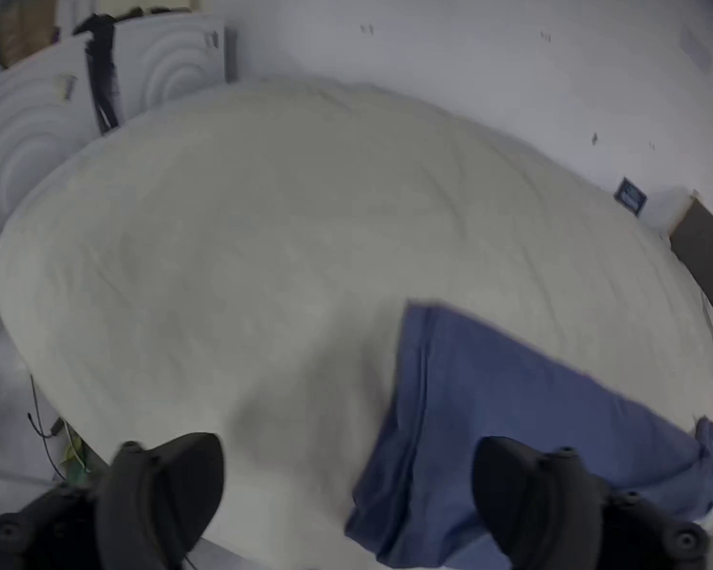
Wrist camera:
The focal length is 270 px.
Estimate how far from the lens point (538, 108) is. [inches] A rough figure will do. 30
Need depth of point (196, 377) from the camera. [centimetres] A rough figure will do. 15
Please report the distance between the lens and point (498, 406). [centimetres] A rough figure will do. 16
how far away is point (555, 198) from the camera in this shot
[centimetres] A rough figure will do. 47
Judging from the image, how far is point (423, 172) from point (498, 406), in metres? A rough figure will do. 0.33
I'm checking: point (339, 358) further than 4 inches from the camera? Yep.
